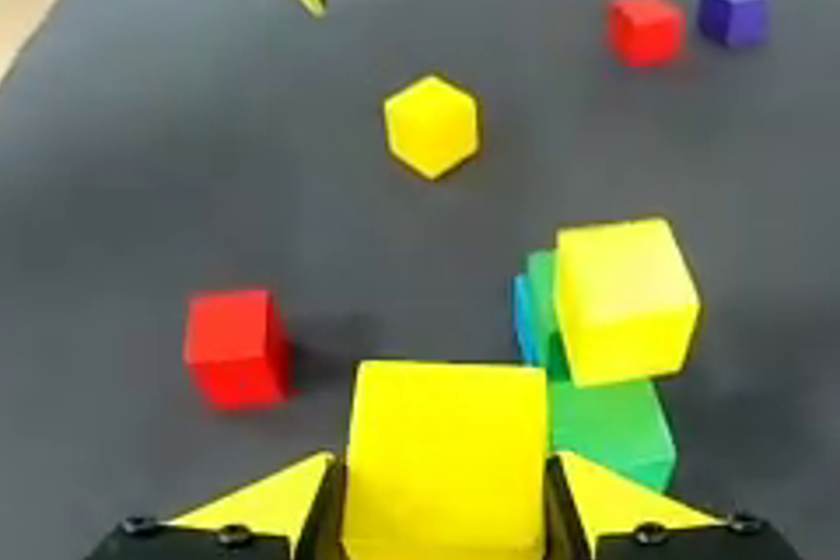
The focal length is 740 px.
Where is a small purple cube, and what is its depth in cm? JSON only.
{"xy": [733, 8], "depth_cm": 40.5}
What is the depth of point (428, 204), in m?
0.335
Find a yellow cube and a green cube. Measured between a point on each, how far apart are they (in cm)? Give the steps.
Yellow cube: at (631, 306), depth ≈ 17.5 cm
Green cube: at (614, 428), depth ≈ 18.1 cm
Gap in the image plane ≈ 3.3 cm
Depth gap = 18.1 - 17.5 = 0.6 cm
Total distance = sqrt(gap in the image plane^2 + depth gap^2) = sqrt(3.3^2 + 0.6^2) = 3.4 cm
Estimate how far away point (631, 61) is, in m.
0.407
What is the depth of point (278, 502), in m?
0.088
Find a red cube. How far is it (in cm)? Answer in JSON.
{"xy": [232, 341], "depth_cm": 24.5}
